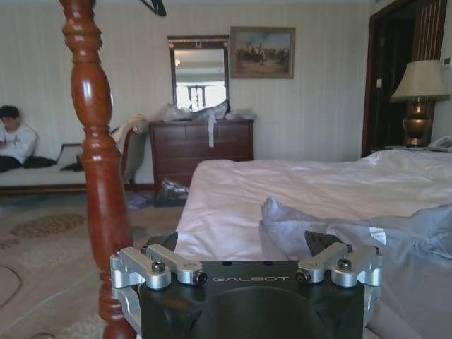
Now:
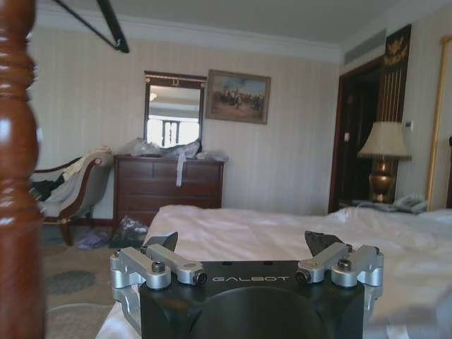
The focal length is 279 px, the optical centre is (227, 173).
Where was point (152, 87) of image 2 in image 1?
[176, 52]
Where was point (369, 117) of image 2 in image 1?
[404, 58]
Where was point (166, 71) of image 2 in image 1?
[188, 34]
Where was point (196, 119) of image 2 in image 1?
[221, 82]
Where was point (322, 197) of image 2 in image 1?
[354, 146]
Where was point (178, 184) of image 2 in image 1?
[210, 145]
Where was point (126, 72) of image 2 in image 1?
[149, 40]
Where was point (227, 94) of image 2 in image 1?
[250, 51]
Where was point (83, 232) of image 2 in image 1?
[129, 195]
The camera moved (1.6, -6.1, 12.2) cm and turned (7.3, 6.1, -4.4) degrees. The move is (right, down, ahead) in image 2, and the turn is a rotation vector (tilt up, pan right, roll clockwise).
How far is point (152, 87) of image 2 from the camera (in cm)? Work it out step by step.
Match in image 1: (176, 52)
Lens distortion: small
With the camera's turn undone = (176, 52) rotated by (-7.3, -6.1, 4.4) degrees = (156, 85)
Shift in x = 156 - 152 = 4 px, too small to triangulate
Depth ~ 336.8 cm
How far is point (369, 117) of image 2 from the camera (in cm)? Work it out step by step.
Match in image 1: (404, 58)
Lens distortion: small
With the camera's turn undone = (404, 58) rotated by (-7.3, -6.1, 4.4) degrees = (365, 114)
Shift in x = 365 - 369 = -4 px, too small to triangulate
Depth ~ 364.5 cm
